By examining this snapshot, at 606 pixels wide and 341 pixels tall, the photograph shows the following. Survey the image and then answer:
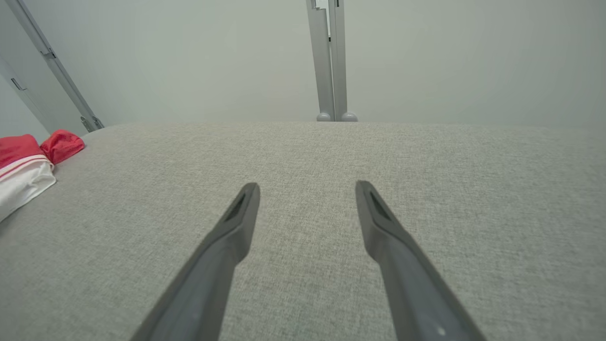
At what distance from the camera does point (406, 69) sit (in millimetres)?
506

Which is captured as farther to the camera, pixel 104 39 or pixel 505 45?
pixel 104 39

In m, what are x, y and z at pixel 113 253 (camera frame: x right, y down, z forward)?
(-0.141, 0.062, 0.173)

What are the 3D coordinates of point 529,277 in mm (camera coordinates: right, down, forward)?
(116, 55, 121)

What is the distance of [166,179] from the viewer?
0.240 metres

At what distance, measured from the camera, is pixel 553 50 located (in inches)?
15.95

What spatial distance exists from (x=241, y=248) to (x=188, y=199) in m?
0.150

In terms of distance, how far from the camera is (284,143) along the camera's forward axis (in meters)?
0.271

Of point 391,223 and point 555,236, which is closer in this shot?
point 391,223

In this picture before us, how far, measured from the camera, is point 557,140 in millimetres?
211

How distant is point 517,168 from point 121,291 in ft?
0.971

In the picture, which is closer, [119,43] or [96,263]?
[96,263]

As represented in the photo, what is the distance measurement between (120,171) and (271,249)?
0.228 metres

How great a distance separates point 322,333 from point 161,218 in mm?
154

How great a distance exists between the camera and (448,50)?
462 mm

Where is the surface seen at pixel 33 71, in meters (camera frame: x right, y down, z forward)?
(-0.967, -0.354, 0.795)

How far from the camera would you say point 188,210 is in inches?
7.80

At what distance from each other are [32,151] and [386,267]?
46.2 cm

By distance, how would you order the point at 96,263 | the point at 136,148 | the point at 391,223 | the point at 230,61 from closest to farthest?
the point at 391,223 < the point at 96,263 < the point at 136,148 < the point at 230,61

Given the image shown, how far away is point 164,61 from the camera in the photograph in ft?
2.275

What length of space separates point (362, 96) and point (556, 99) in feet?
1.204

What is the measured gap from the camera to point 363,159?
0.222m

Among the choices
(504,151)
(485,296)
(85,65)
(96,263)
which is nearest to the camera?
(485,296)
